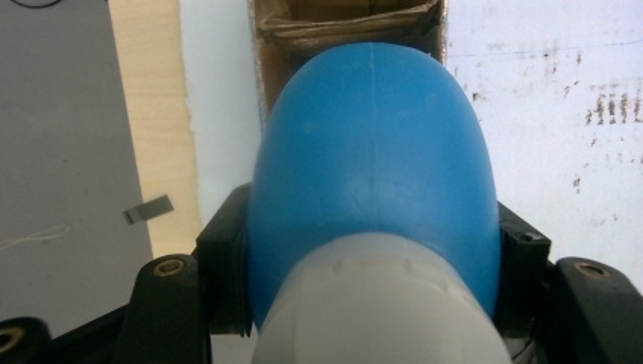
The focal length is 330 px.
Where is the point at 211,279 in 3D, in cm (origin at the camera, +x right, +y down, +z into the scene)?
(-2.6, 2.3, 7.6)

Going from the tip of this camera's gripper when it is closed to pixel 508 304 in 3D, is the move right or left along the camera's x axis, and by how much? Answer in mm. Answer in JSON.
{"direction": "right", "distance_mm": 36}

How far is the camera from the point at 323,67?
84 mm

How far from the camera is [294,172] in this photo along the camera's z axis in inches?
2.99

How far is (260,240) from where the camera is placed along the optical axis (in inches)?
3.09

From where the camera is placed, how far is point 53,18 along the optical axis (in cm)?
99.2

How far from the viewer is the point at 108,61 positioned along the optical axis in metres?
1.00

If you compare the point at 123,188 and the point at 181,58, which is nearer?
the point at 181,58

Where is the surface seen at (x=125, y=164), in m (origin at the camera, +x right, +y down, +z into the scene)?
(-0.637, -0.058, 1.060)

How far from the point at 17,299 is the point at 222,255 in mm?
1623

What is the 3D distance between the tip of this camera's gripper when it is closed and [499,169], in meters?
0.30

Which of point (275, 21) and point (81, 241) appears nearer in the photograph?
point (275, 21)

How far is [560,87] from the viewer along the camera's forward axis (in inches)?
12.93

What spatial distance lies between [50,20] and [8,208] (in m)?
0.65

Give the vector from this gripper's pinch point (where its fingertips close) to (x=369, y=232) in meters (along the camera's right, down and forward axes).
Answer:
(0.000, 0.003, -0.044)

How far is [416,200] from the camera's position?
7.2 centimetres

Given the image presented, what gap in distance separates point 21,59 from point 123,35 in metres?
0.99

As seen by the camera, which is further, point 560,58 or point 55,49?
point 55,49

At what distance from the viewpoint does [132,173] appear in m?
1.06

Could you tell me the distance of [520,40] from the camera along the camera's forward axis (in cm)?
32.2

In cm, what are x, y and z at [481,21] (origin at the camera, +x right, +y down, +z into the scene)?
(15.7, -15.8, 32.1)

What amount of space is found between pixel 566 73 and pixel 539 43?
0.136ft

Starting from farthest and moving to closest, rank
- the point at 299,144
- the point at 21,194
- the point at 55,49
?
the point at 21,194, the point at 55,49, the point at 299,144

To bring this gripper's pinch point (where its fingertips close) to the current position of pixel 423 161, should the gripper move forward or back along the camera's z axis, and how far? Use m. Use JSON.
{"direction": "back", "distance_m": 0.039}

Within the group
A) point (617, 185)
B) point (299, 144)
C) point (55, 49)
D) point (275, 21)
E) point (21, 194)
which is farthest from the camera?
point (21, 194)

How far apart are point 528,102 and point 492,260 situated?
1.060 feet

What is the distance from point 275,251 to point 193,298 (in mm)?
20
